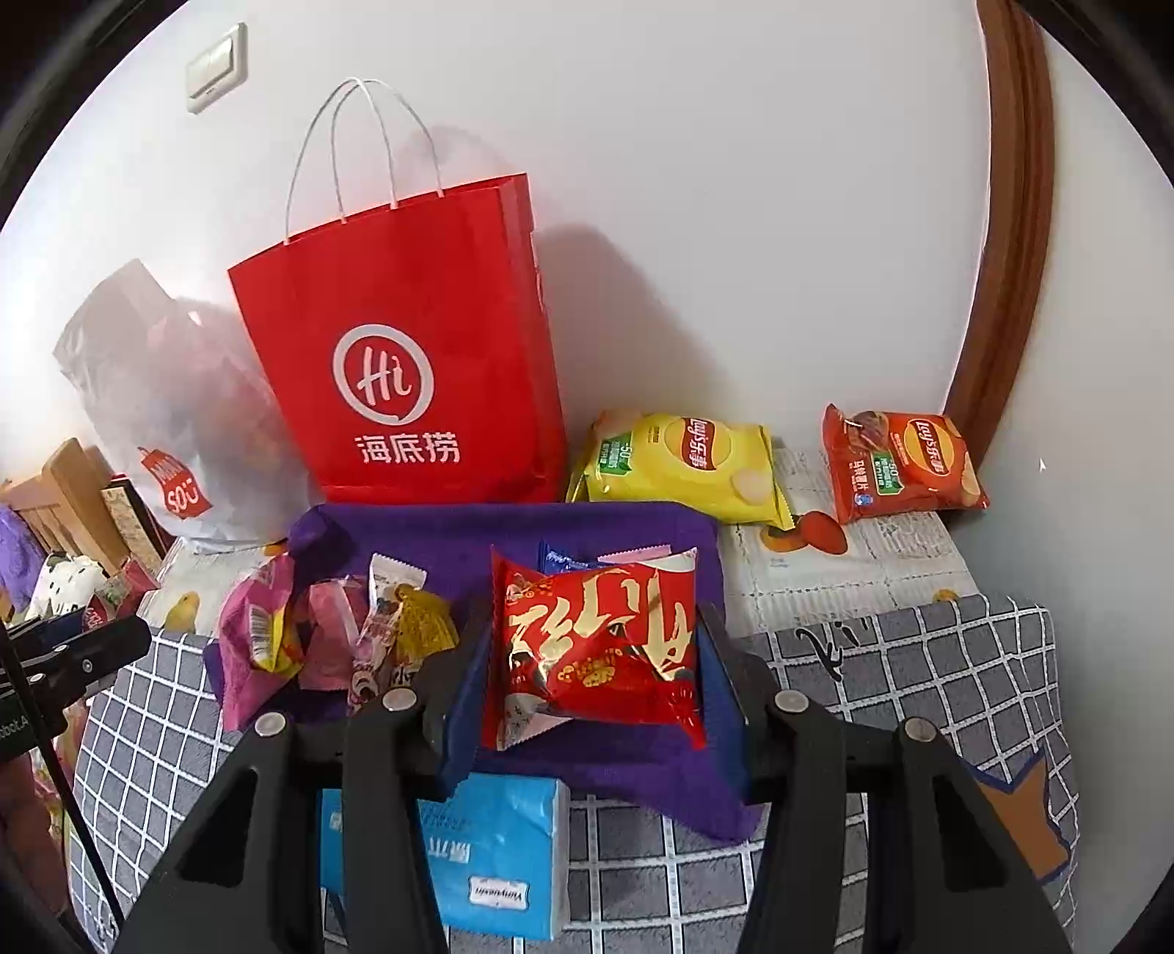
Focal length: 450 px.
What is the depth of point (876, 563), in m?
0.33
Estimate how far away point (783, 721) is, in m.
0.07
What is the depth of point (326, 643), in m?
0.25
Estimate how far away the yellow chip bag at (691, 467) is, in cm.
38.8
